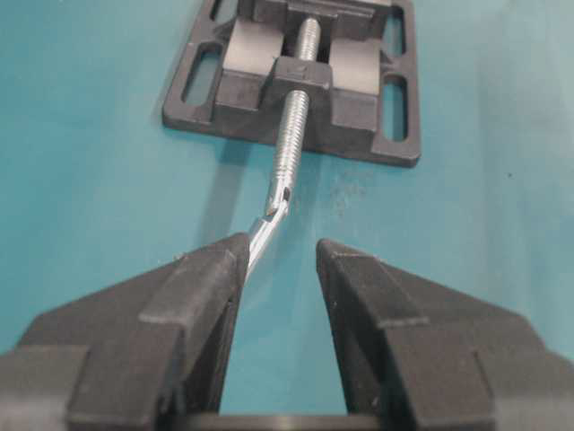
**Question:** Find the real distance, not the image one, between the surface at (381,105) and the surface at (496,237).
**Answer:** 4.6 in

**Question:** I'd like to know the distance between the surface at (208,255) and the surface at (142,66).
**Answer:** 11.8 in

**Question:** Which is nearest the camera out of the surface at (208,255) and the surface at (222,162)?
**Answer:** The surface at (208,255)

**Question:** Any idea how far the surface at (340,250) is from the surface at (349,214)?
**Answer:** 7.5 in

